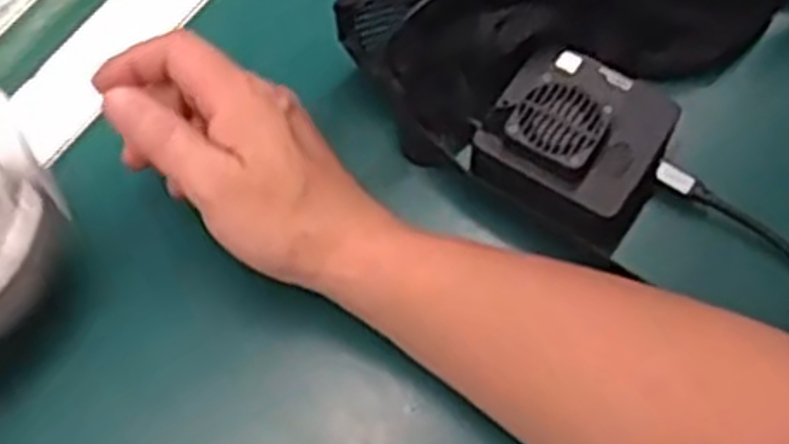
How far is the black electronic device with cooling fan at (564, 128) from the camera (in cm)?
50.6
